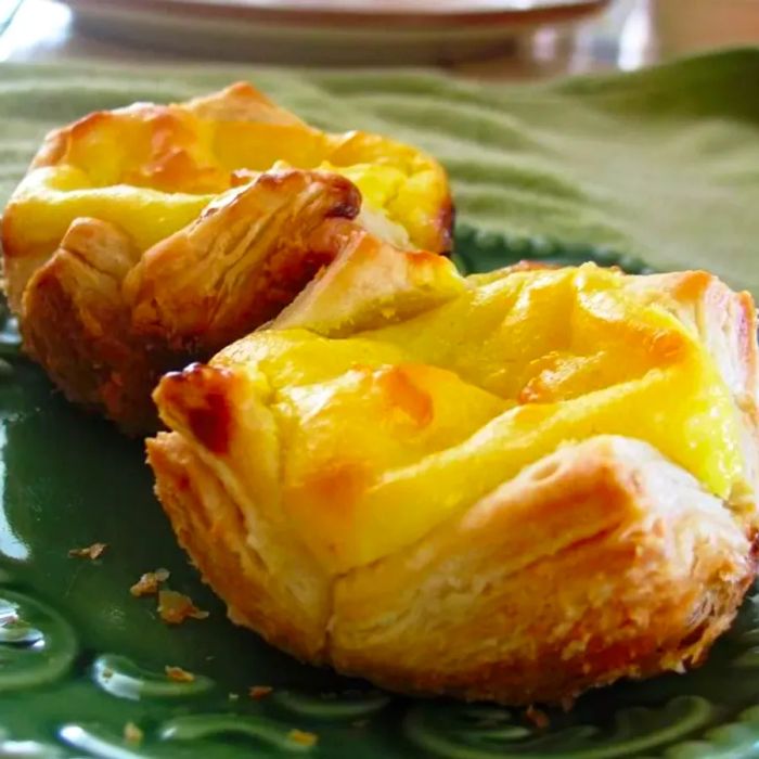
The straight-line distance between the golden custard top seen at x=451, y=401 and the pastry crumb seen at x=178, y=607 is 4.7 centimetres.
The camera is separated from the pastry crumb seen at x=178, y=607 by 26.7 centimetres.
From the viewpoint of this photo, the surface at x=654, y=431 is 24.5 centimetres away.
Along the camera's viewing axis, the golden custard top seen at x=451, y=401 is 25.3 centimetres out.
